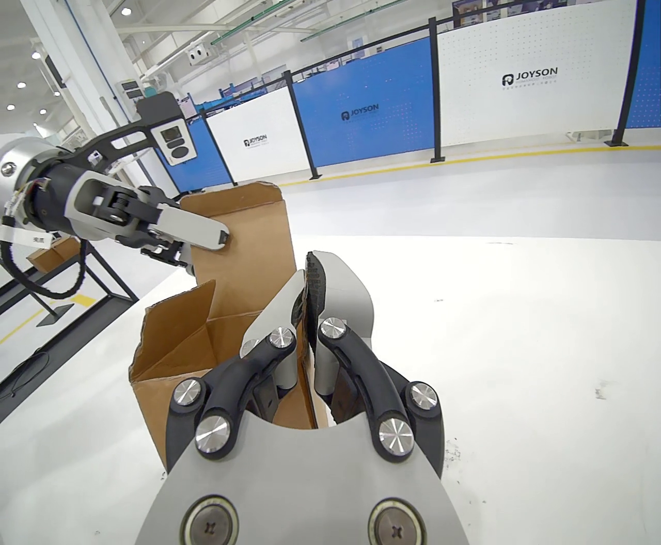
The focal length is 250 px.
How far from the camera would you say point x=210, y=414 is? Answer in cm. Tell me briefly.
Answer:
Depth: 6 cm.
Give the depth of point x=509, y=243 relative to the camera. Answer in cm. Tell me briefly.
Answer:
Roughly 34 cm.
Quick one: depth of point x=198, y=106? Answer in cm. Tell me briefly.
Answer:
Roughly 327 cm from the viewpoint.
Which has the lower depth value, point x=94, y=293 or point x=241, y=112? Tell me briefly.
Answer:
Point x=94, y=293 is nearer.
